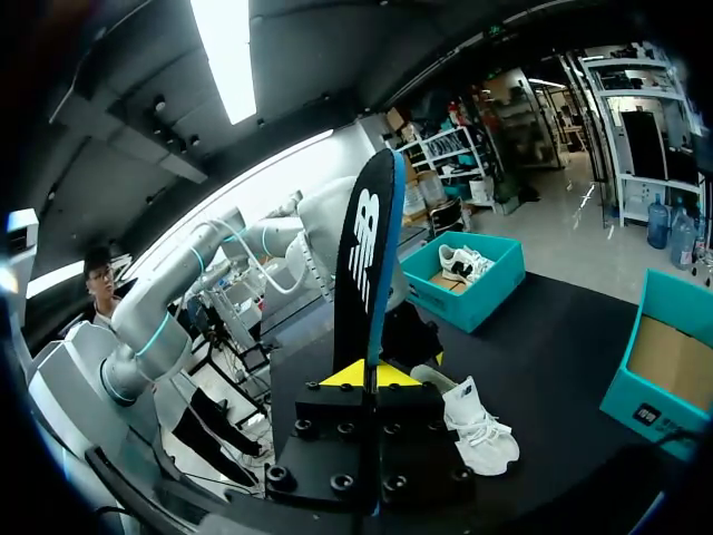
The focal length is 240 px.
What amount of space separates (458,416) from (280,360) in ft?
2.732

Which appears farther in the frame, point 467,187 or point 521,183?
point 467,187

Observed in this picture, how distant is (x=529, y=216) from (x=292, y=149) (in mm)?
4342

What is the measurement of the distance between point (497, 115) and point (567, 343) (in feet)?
11.830

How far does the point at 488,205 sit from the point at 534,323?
125.12 inches

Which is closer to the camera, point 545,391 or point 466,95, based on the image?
point 545,391

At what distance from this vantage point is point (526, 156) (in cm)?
398.1

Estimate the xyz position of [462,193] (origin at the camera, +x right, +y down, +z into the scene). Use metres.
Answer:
(1.565, -1.393, 3.648)

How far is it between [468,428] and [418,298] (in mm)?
527

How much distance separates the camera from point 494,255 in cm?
74.3

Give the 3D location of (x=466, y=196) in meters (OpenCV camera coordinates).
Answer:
(1.615, -1.330, 3.628)

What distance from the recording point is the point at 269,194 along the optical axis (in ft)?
13.565

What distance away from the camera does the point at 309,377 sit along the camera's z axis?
75.9 cm

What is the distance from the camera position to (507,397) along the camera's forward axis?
0.387 m

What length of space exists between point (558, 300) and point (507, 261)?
20.0 centimetres

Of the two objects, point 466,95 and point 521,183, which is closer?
point 466,95

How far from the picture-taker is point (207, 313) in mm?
2103

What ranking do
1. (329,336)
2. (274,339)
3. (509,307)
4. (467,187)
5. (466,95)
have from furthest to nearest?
(467,187) → (466,95) → (274,339) → (329,336) → (509,307)

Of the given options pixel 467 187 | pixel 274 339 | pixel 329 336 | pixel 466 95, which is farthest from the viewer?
pixel 467 187

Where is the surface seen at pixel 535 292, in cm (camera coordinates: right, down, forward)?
(49.7, 5.5, 58.6)

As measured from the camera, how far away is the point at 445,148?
3.302 metres

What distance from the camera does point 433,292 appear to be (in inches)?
26.25

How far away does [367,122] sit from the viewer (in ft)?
14.345
